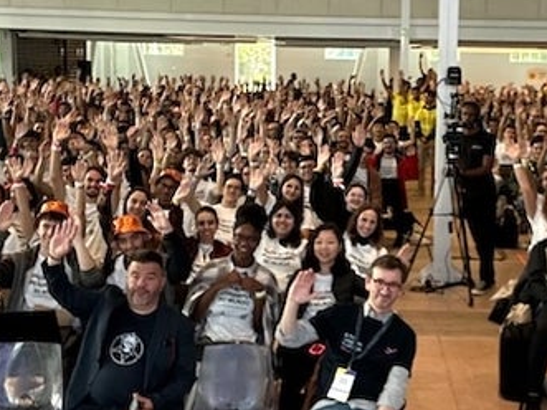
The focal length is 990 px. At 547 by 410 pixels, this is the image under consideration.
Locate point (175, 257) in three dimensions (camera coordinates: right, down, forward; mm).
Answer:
(-600, 327, 6206)

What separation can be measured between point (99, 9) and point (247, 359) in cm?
1835

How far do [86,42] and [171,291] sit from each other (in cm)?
2342

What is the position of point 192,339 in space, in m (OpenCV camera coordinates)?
(-0.38, 0.64, 4.70)

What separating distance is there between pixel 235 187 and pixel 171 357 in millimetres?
2821

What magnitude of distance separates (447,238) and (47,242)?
16.1 ft

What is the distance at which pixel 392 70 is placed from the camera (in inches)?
973

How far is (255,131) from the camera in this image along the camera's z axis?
468 inches

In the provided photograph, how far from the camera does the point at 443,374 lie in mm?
6764

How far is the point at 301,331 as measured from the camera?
528 centimetres

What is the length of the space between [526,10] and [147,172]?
557 inches

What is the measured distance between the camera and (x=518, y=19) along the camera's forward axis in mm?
21327

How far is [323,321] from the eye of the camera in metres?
4.56

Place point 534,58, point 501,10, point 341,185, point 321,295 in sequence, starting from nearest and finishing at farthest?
point 321,295 < point 341,185 < point 501,10 < point 534,58

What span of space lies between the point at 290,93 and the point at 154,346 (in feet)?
40.2

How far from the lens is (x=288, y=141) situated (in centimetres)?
1018

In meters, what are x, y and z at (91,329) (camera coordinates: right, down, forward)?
(-0.83, 0.58, 4.62)

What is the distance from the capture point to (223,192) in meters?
7.50

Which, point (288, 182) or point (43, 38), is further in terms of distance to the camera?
point (43, 38)

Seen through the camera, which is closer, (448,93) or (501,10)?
(448,93)

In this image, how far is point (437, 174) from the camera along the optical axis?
8.96m

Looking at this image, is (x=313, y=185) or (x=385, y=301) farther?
(x=313, y=185)

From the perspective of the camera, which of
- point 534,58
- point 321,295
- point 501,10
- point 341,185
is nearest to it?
point 321,295
